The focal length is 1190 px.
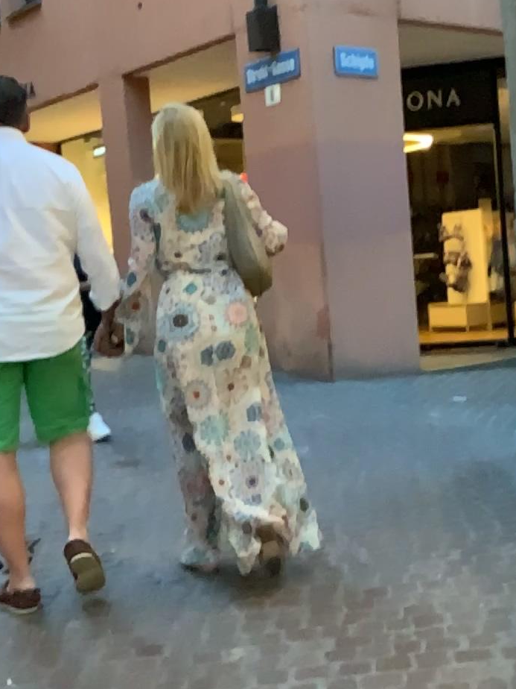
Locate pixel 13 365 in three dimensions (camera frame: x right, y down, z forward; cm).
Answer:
(-81, 7, 406)

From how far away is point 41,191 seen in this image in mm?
3983

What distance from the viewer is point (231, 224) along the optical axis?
4.20 meters

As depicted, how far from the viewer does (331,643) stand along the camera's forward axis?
3.55 metres

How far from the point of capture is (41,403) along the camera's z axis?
13.6ft

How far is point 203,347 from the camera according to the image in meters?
4.17

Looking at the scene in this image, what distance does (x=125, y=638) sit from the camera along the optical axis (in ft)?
12.4

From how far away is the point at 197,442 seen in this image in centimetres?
416

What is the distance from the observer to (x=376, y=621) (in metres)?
3.70

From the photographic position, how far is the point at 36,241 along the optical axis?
13.0 ft
